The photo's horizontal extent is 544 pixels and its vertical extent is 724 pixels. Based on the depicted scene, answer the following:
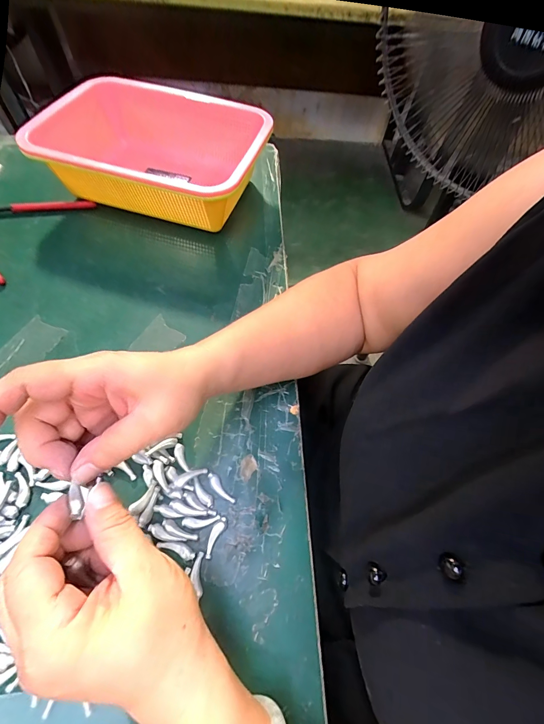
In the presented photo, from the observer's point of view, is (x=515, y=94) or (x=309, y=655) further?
(x=515, y=94)

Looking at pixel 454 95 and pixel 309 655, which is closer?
pixel 309 655

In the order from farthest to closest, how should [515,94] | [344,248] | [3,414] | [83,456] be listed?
[344,248] → [515,94] → [83,456] → [3,414]

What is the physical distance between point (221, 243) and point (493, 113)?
362 mm

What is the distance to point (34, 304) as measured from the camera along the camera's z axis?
34.6 cm

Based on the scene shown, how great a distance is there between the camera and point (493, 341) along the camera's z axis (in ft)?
0.568

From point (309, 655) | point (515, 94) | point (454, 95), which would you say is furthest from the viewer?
point (454, 95)

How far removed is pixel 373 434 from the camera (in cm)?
21.9

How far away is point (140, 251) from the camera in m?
0.388

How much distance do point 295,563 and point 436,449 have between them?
5.73 inches

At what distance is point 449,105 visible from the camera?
0.405 meters

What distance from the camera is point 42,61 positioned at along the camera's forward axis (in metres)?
1.249

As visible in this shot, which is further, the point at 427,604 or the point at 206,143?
the point at 206,143

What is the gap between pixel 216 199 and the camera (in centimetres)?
34.9

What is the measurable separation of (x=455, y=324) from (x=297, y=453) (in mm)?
166

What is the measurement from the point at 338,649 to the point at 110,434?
0.928 ft

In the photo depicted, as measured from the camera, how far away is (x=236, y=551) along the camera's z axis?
246 mm

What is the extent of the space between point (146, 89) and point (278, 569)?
58.6 centimetres

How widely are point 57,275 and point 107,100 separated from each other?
262mm

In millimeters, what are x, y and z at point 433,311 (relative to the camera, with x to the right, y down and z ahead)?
(102, -32, 201)

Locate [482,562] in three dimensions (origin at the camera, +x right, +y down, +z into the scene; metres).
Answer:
(0.095, 0.090, 0.144)

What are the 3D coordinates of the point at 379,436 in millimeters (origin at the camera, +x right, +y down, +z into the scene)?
(72, 50, 213)

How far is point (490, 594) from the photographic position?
0.137 m
